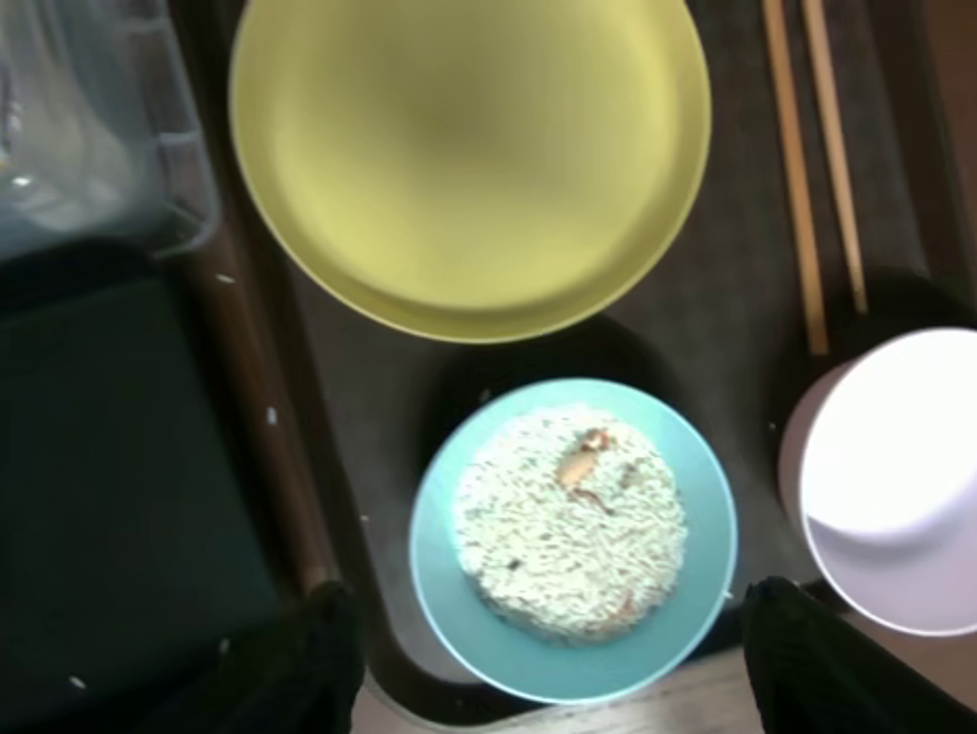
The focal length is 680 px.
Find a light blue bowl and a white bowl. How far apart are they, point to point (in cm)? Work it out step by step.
Light blue bowl: pixel (558, 674), depth: about 26.1 cm
White bowl: pixel (932, 464), depth: about 30.1 cm
Gap in the image plane: about 18.5 cm
Depth gap = 30.1 - 26.1 = 4.0 cm
Distance = sqrt(gap in the image plane^2 + depth gap^2) = sqrt(18.5^2 + 4.0^2) = 18.9 cm
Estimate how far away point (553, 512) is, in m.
0.28
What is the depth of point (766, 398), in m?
0.30
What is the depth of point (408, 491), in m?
0.28
